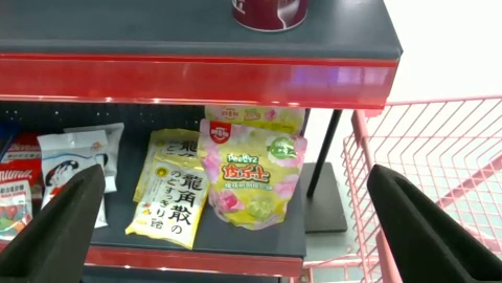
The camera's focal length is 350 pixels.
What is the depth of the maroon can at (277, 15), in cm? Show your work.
Physical size ≈ 6.0 cm
Edges: (233, 15), (305, 15)
Apparent size = 305 - 233 = 72 px
Distance = focal length * physical size / apparent size = 350 * 6.0 / 72 = 29.2 cm
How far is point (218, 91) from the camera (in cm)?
29.1
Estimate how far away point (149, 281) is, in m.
1.004
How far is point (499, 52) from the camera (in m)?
1.718
